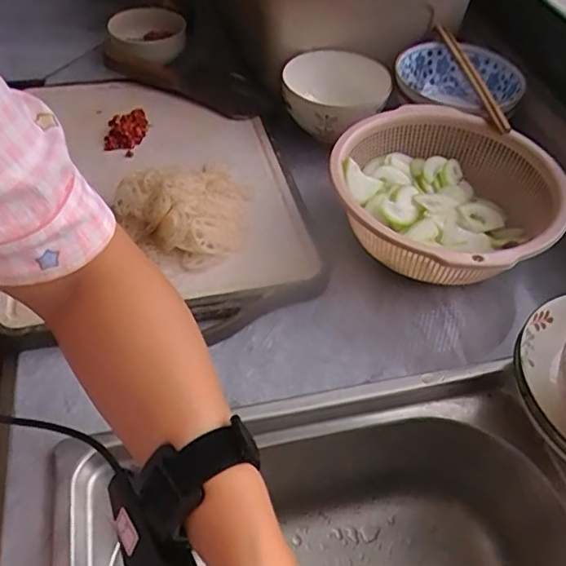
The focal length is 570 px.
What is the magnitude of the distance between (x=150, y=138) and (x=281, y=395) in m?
0.369

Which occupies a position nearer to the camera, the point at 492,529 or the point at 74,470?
the point at 74,470

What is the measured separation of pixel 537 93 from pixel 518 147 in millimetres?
157

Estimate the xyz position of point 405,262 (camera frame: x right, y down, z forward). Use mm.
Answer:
(110, -19, 516)

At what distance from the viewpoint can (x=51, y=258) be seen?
11.32 inches

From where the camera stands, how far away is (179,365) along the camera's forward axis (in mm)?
305

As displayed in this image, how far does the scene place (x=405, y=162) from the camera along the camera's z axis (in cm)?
61.4

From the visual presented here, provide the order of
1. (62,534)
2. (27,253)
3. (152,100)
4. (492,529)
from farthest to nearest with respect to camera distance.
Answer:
(152,100) > (492,529) > (62,534) > (27,253)

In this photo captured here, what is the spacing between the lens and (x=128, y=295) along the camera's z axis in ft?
1.031

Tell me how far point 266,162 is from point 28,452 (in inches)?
15.04

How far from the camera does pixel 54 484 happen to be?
1.346 feet

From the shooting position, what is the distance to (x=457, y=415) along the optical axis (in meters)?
0.480

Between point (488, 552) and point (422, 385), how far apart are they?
190 millimetres

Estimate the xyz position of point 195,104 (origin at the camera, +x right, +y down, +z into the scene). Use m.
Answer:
(-0.107, -0.218, 0.704)

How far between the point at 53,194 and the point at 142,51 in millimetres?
593

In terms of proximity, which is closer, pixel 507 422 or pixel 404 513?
pixel 507 422

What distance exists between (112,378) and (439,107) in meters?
0.465

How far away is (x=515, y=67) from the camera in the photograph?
0.643 metres

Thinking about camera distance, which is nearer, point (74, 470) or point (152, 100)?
point (74, 470)

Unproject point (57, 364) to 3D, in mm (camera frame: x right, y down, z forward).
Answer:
(-187, 68, 475)

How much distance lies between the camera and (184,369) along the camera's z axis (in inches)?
12.01

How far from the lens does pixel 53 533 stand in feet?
1.283

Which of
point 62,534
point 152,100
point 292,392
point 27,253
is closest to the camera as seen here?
point 27,253
